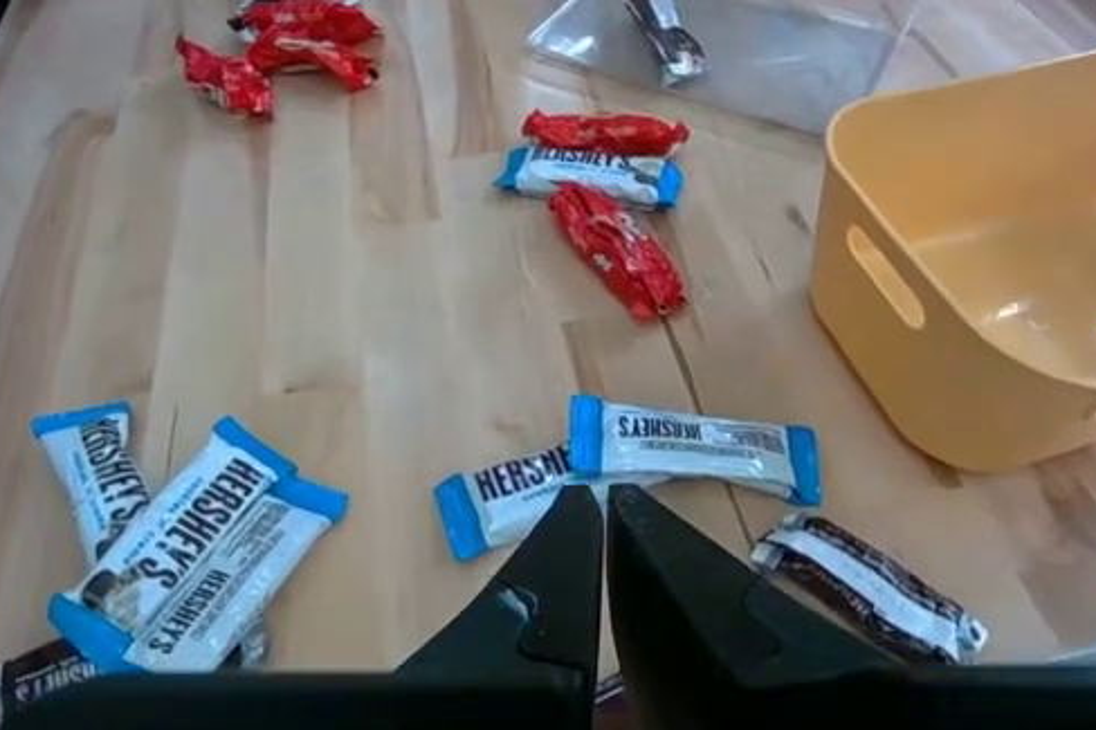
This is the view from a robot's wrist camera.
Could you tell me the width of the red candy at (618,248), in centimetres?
2.8
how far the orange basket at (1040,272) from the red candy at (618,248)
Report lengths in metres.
0.191
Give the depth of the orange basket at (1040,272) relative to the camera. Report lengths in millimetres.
328
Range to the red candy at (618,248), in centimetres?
32.8
